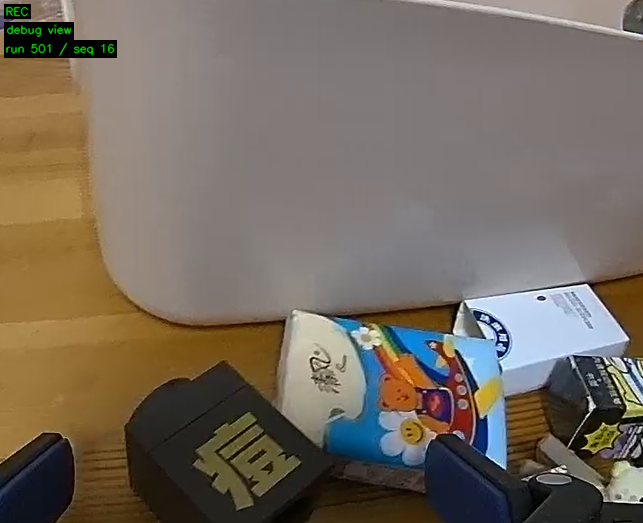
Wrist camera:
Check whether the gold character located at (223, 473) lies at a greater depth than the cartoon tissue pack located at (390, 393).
No.
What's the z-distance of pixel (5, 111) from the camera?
27.7 cm.
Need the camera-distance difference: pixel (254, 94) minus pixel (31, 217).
-9.3 cm.
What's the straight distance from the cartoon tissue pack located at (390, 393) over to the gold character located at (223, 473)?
5.4 cm.
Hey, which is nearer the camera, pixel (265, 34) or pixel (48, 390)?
Pixel (265, 34).
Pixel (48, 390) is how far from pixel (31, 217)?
7.9 cm.
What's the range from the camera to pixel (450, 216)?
18.4 cm.
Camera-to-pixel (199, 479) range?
13.7 cm.
